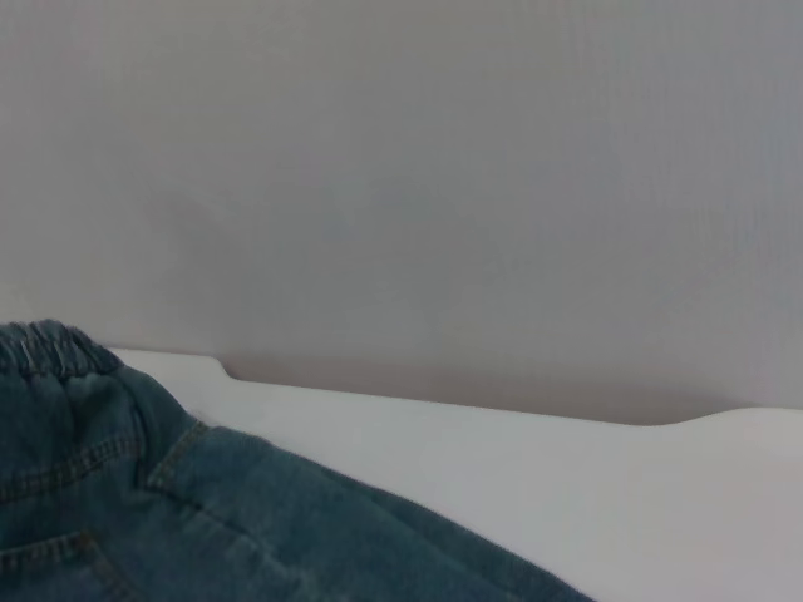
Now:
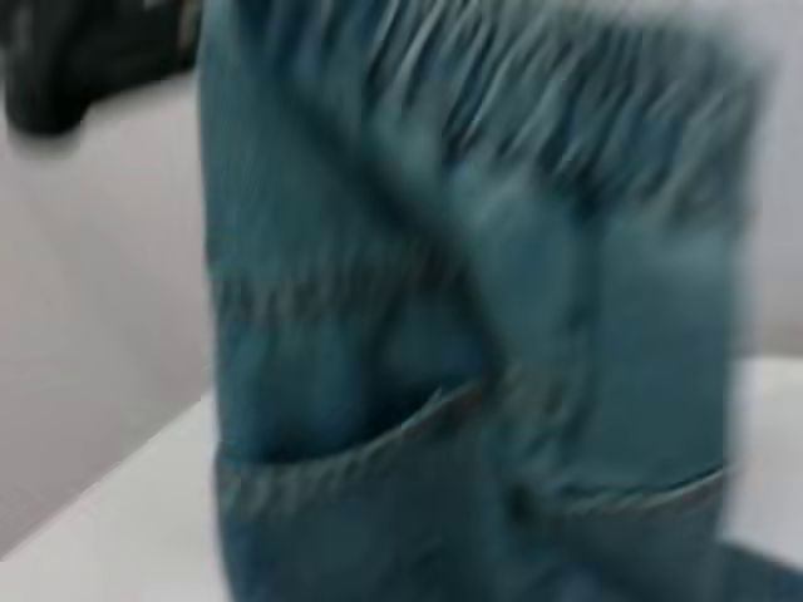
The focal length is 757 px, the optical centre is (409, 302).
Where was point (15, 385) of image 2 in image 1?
out of view
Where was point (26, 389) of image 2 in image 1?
out of view
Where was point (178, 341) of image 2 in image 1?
out of view
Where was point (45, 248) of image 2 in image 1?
out of view
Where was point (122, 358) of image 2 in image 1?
out of view
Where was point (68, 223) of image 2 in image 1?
out of view
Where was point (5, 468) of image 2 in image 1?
out of view
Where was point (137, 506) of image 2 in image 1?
out of view
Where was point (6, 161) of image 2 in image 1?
out of view
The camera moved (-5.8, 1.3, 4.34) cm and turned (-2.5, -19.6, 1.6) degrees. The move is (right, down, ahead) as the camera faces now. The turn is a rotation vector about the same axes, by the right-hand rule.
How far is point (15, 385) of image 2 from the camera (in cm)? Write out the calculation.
Match in image 1: out of view, so can't triangulate
Estimated depth ~ 90.3 cm
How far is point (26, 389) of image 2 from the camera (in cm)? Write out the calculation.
Match in image 1: out of view, so can't triangulate
Estimated depth ~ 91.3 cm
